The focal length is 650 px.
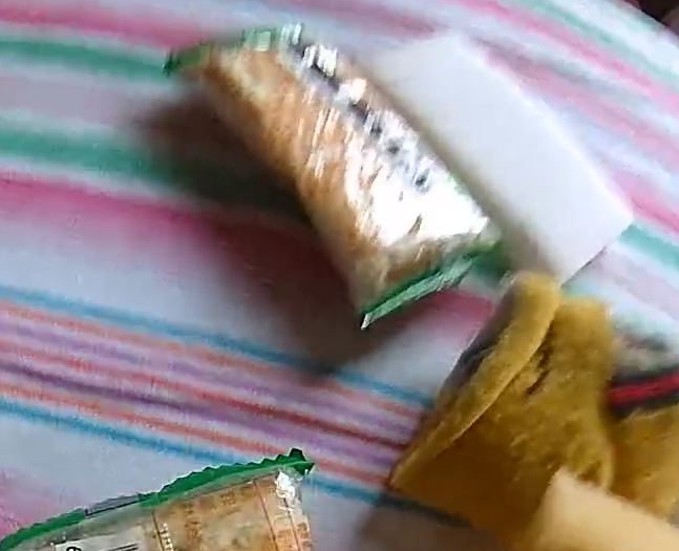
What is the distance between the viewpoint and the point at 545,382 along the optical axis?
138mm

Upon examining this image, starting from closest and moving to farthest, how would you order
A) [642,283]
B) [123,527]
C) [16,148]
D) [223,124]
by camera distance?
[123,527] → [16,148] → [223,124] → [642,283]

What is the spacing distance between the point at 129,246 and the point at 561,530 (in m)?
0.123

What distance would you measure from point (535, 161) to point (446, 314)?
65 mm

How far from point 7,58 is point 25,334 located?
10.8 centimetres

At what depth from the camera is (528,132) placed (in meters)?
0.211

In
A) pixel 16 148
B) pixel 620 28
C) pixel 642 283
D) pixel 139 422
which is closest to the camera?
pixel 139 422

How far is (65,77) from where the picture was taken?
191 millimetres

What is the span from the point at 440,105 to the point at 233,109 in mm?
67

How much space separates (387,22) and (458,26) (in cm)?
3.4

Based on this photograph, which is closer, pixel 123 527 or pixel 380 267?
pixel 123 527

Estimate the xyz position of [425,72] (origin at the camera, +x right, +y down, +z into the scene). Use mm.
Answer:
(31, -70, 212)

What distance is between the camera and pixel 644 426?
0.137 metres

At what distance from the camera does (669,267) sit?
0.230 metres

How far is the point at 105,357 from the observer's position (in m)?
0.145

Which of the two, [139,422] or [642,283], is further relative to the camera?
[642,283]

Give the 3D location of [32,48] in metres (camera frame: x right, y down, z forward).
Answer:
(-0.096, -0.084, 0.194)

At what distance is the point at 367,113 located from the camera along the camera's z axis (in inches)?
7.35

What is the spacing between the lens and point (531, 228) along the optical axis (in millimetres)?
193

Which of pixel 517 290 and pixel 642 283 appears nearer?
pixel 517 290

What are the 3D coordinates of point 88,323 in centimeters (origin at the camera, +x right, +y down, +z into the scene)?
(-6.0, 1.0, 14.8)

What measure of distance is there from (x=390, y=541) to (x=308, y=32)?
180 mm

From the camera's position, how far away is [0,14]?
0.661 feet
